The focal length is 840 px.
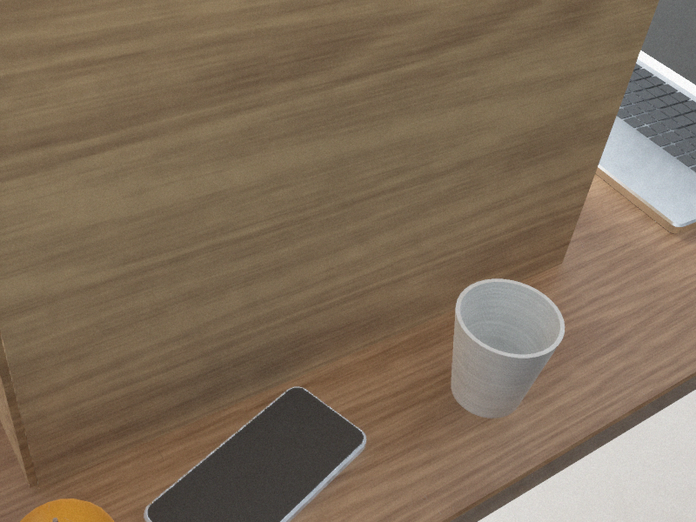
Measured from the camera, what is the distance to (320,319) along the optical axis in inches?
22.83

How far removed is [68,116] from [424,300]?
33.9 centimetres

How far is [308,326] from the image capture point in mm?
577

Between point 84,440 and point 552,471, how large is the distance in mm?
319

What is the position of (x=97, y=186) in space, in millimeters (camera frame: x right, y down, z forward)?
(-121, -36, 405)

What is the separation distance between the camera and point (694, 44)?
3.199 feet

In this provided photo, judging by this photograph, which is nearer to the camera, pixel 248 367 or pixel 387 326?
pixel 248 367

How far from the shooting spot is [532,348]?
602mm

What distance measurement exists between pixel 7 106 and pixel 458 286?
39.2cm

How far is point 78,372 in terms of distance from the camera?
18.79 inches

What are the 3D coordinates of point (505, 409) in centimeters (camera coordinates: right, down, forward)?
(11.1, 10.4, 59.2)

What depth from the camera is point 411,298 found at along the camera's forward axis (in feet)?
2.067

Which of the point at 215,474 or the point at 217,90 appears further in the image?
the point at 215,474

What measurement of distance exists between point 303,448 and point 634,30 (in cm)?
36.3

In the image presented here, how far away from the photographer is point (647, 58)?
1.012 meters

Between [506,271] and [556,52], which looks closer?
[556,52]

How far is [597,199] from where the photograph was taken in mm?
813
